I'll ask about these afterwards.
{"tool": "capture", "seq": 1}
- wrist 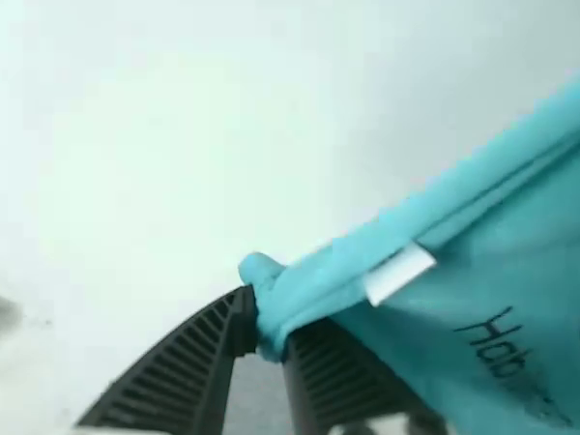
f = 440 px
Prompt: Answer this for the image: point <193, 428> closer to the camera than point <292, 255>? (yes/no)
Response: yes

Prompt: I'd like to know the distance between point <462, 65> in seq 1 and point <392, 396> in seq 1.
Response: about 47.5 cm

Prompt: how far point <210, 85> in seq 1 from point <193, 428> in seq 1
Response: about 41.9 cm

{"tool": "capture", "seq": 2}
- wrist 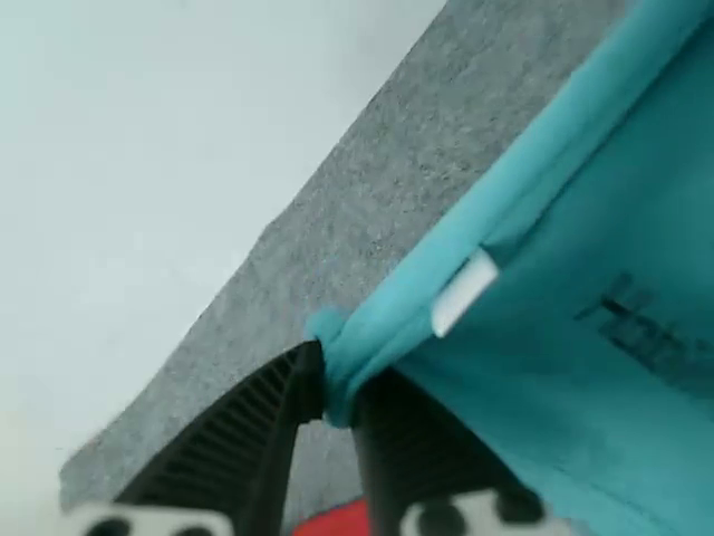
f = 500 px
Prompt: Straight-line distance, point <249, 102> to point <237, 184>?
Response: about 6.1 cm

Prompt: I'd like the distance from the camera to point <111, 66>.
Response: about 28.9 cm

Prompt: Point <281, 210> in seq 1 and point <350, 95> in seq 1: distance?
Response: about 14.8 cm

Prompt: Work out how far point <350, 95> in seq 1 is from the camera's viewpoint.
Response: about 47.8 cm

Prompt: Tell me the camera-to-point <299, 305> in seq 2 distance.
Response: about 37.4 cm

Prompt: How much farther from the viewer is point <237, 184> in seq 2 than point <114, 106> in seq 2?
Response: about 6.6 cm

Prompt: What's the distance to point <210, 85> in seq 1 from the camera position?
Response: about 45.4 cm

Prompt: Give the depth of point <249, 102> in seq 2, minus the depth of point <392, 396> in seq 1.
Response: 24.5 cm

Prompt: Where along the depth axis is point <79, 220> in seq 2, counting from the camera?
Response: about 33.1 cm

